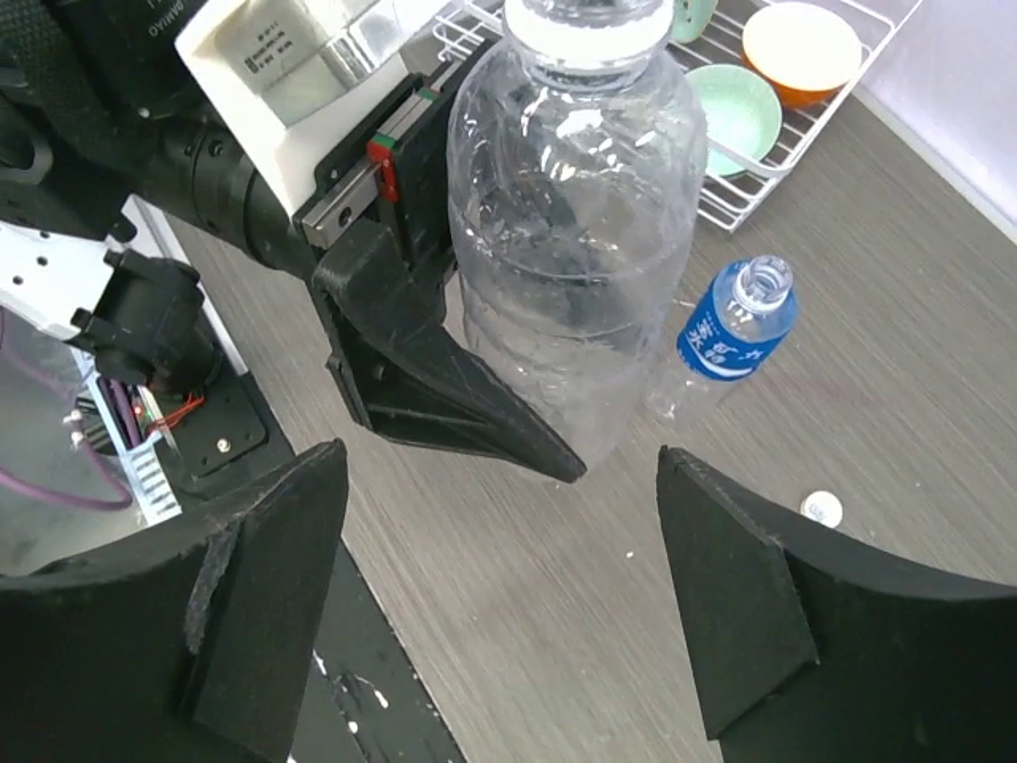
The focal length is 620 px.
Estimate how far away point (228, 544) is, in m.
0.086
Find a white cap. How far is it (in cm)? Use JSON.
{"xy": [580, 46], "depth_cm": 10.8}
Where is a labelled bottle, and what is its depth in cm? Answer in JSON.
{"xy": [747, 310], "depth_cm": 38.3}
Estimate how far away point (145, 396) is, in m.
0.550
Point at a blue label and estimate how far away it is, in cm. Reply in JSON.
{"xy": [711, 350], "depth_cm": 41.2}
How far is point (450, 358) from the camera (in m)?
0.192
